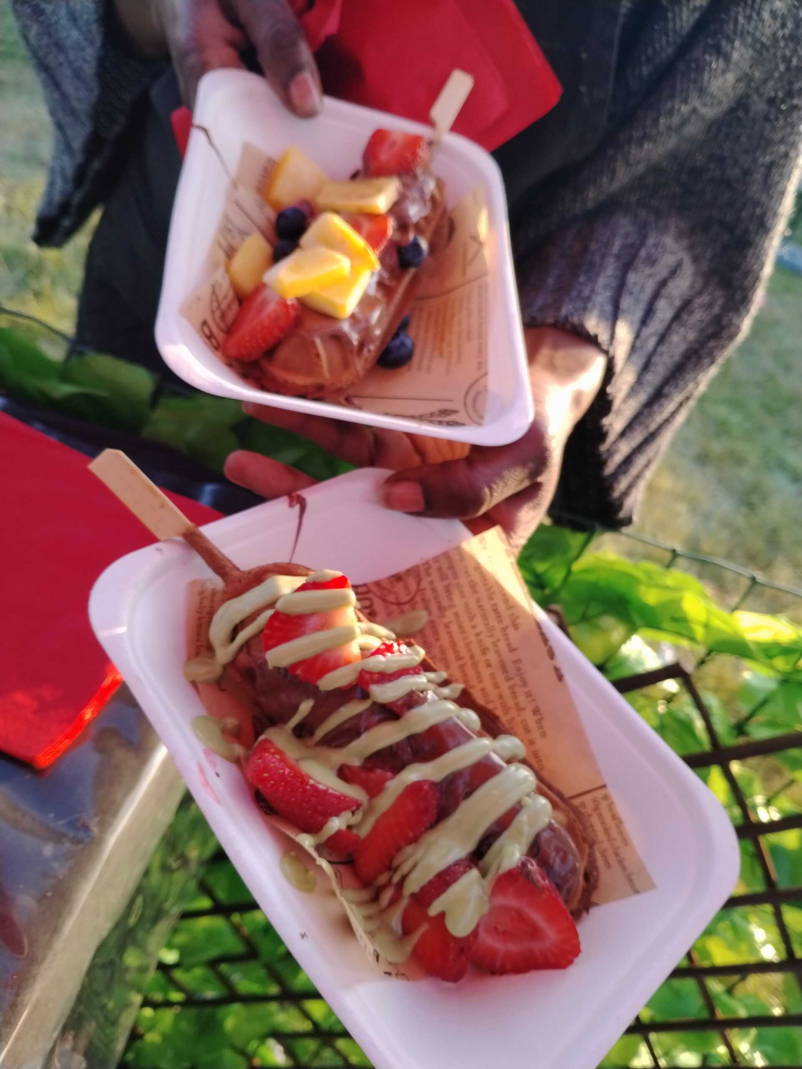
### How wide must the gripper open to fit around the sliced strawberry at 525,924 (centimeters)? Reply in plain English.
The width of the sliced strawberry at 525,924 is 3.5 centimetres.

### how wide the wooden popsicle stick at 157,509 is (centimeters)? Reply in plain English.
The width across the wooden popsicle stick at 157,509 works out to 1.2 centimetres.

### how long is the pineapple chunk at 307,272
Give it in centimeters. Reply in plain English.
Tip to tip, the pineapple chunk at 307,272 measures about 3.6 centimetres.

